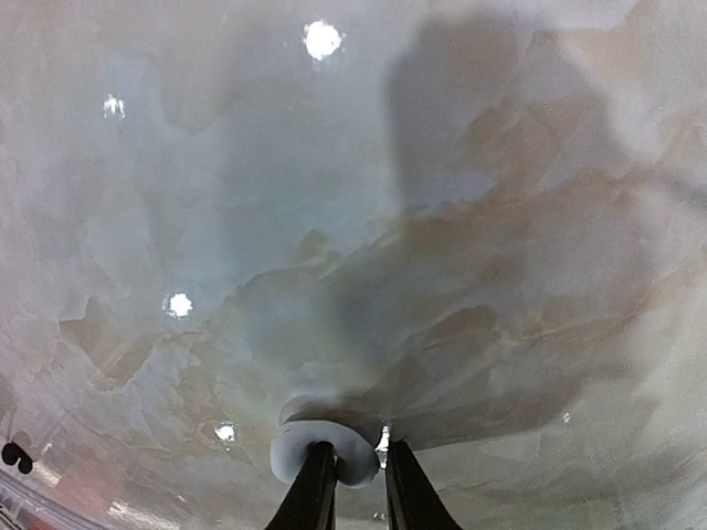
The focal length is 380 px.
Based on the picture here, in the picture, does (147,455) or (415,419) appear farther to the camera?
(147,455)

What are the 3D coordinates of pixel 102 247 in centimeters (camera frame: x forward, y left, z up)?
(8.1, 6.4, 0.4)

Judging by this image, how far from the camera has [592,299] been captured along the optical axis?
70 millimetres

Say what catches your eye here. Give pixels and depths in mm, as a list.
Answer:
- white earbud [299,443]: 91 mm

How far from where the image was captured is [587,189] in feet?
0.20

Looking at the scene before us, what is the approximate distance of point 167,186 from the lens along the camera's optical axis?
71 mm

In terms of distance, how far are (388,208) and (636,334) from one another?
2.64 inches

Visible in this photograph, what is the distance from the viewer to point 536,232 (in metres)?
0.07

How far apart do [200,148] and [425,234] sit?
4.6cm

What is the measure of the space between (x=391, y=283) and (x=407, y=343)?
0.051 ft

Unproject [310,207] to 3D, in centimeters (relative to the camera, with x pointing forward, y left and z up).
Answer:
(6.9, 0.8, 1.0)

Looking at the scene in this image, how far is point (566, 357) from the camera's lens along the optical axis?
0.08 m

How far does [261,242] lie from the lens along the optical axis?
0.243 ft

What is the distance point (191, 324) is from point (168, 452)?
71 mm

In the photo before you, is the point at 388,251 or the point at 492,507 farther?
the point at 492,507

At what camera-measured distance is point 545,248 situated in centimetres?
6.7

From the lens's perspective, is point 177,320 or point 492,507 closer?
point 177,320

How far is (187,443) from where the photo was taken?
4.42 inches
